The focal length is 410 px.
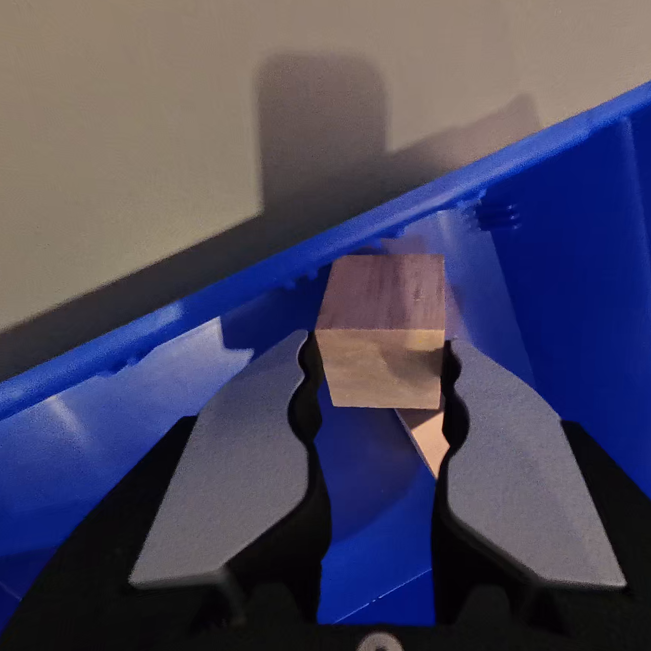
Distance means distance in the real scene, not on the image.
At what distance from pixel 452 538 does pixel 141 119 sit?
0.545 ft

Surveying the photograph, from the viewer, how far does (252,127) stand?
166 millimetres

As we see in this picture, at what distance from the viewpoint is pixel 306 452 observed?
8.1cm

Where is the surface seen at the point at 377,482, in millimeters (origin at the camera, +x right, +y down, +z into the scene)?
(28, 82, 201)

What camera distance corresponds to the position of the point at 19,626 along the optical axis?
57mm

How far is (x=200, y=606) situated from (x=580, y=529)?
0.196 feet

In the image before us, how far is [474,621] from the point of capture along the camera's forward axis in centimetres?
4.8

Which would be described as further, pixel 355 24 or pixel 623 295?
pixel 355 24

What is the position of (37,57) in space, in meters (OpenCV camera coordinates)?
(-0.088, -0.082, 0.157)

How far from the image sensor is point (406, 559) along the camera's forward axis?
0.703 feet

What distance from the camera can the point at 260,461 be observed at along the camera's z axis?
80 mm

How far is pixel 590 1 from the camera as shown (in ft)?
0.552

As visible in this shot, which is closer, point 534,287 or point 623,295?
point 623,295

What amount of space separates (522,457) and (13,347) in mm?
184

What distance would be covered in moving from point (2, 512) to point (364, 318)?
0.585ft

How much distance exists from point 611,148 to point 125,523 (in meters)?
0.139

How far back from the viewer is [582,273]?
13.5 cm

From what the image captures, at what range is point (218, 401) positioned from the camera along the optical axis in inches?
3.88

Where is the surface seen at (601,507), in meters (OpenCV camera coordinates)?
(0.049, 0.032, 0.063)

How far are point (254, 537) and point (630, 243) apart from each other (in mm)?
125
